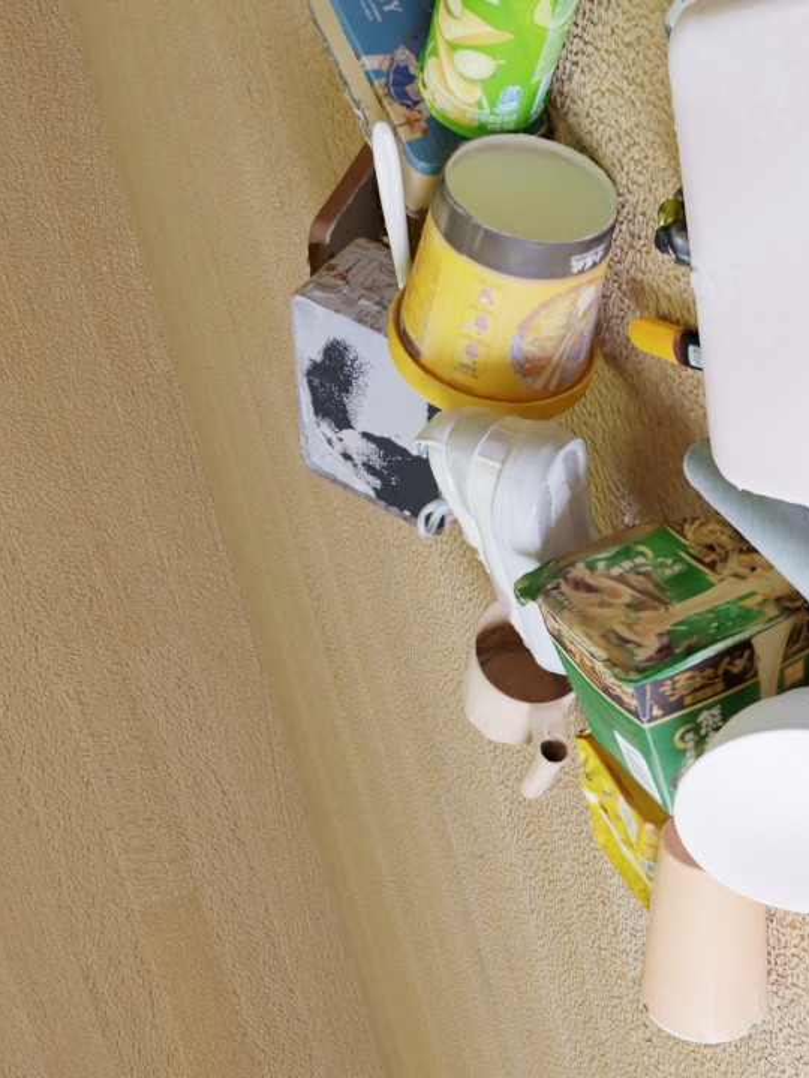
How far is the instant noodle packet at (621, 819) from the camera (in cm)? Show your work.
Edges: (582, 732), (648, 906)
True size ≈ 12.2 cm
Size in pixels = √((648 - 582)² + (906 - 732)²) = 186 px
Focal length ≈ 1370 px
Distance from the camera = focal length × true size / size in pixels = 1370 × 12.2 / 186 = 89.9 cm
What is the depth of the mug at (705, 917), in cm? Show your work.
Edges: (672, 818), (672, 1036)
True size ≈ 12.7 cm
Size in pixels = 1036 - 818 = 218 px
Distance from the camera = focal length × true size / size in pixels = 1370 × 12.7 / 218 = 79.8 cm
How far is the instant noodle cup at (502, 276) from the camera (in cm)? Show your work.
Edges: (506, 133), (506, 413)
True size ≈ 14.9 cm
Size in pixels = 413 - 133 = 280 px
Distance from the camera = focal length × true size / size in pixels = 1370 × 14.9 / 280 = 72.9 cm
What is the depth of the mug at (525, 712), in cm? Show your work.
Edges: (476, 627), (568, 757)
True size ≈ 11.2 cm
Size in pixels = √((568 - 476)² + (757 - 627)²) = 159 px
Distance from the camera = focal length × true size / size in pixels = 1370 × 11.2 / 159 = 96.5 cm
